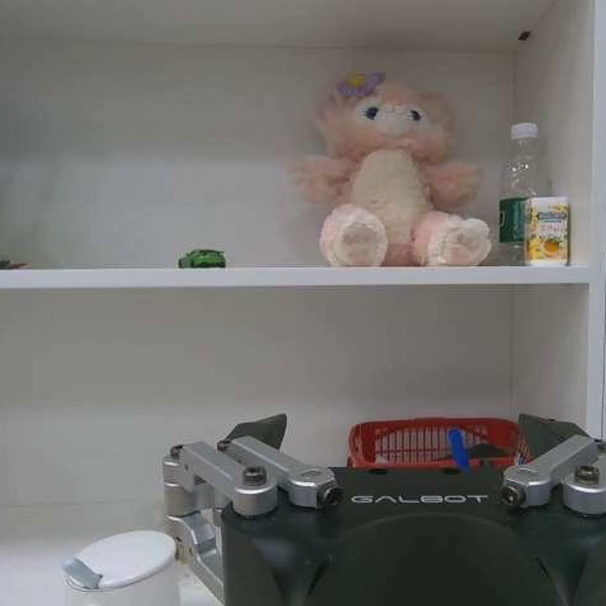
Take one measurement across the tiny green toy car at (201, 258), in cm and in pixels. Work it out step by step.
True size ≈ 5.8 cm
Opposite edges: (179, 258), (225, 258)
Size in the image = 225 - 179 = 46 px
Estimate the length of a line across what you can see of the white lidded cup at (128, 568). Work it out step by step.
True size ≈ 9.3 cm
Opposite edges: (63, 568), (178, 568)
Size in the image = 178 - 63 = 115 px
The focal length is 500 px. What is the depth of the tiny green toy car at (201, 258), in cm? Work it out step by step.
Distance = focal length * true size / size in the image = 500 * 5.8 / 46 = 63.0 cm
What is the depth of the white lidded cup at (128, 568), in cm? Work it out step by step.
Distance = focal length * true size / size in the image = 500 * 9.3 / 115 = 40.4 cm
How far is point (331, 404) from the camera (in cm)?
76.5
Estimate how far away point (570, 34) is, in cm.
57.1
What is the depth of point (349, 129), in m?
0.649
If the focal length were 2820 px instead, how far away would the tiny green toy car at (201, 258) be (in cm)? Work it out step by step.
Distance = focal length * true size / size in the image = 2820 * 5.8 / 46 = 355.6 cm
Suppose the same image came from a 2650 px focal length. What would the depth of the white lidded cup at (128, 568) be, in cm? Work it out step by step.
Distance = focal length * true size / size in the image = 2650 * 9.3 / 115 = 214.3 cm
